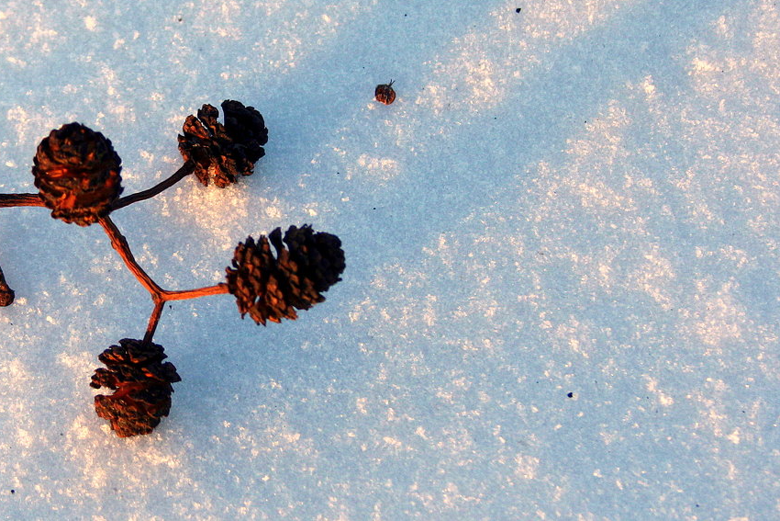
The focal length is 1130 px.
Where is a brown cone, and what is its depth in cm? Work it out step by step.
Pixel: (76, 174)
Edge pixels: (64, 125), (89, 224)
Size in pixels = sqrt((89 - 64)**2 + (224 - 125)**2) = 102 px
Real size ~ 1.5 cm
Distance from the camera = focal length * real size / size in pixels = 1130 * 1.5 / 102 = 16.6 cm
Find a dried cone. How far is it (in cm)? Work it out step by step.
Pixel: (284, 273)
Edge pixels: (232, 294), (340, 247)
Size in pixels = sqrt((340 - 232)**2 + (294 - 247)**2) = 118 px
Real size ~ 1.7 cm
Distance from the camera = focal length * real size / size in pixels = 1130 * 1.7 / 118 = 16.3 cm
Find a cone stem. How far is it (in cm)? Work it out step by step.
Pixel: (155, 188)
Edge pixels: (111, 210), (192, 168)
Size in pixels = sqrt((192 - 111)**2 + (210 - 168)**2) = 91 px
Real size ~ 1.5 cm
Distance from the camera = focal length * real size / size in pixels = 1130 * 1.5 / 91 = 18.6 cm
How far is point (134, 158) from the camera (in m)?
0.203
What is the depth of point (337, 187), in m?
0.200
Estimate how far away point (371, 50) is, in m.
0.209
